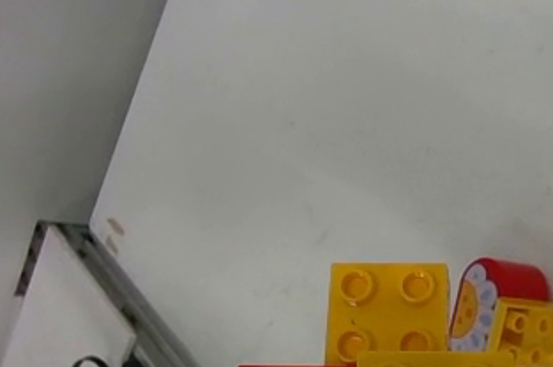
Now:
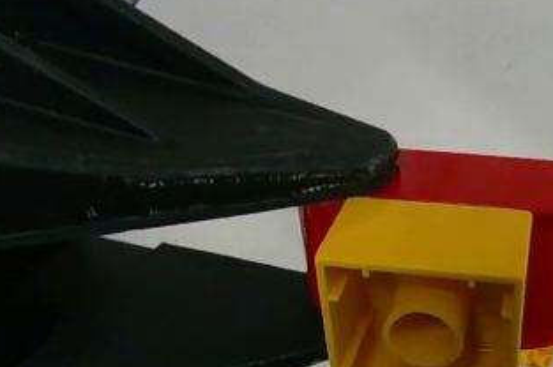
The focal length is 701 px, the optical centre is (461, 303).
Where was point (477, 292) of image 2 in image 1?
moved
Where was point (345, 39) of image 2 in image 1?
[329, 57]
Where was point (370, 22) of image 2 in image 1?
[348, 33]
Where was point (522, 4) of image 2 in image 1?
out of view
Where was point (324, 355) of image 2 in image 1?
moved
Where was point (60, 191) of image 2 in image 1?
out of view
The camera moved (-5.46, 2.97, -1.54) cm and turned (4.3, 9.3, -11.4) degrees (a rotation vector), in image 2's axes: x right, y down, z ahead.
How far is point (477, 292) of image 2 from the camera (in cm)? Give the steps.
Same point in image 1: it moved, so can't triangulate
Estimated depth ≈ 11.1 cm
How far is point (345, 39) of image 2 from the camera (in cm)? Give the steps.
Same point in image 1: (329, 57)
Lens distortion: small
Without the rotation = (329, 57) rotated by (-4.3, -9.3, 11.4) degrees = (260, 74)
Parallax in x = 260 - 345 = -85 px
Pixels from centre = 260 - 461 = -201 px
Depth = (focal length × move right - pixels from centre × move ahead) / parallax = (701 × (-5.46) - (-201) × (-1.54)) / (-85) = (-3827.46 - 309.54) / (-85) = -4137 / (-85) = 48.7 cm
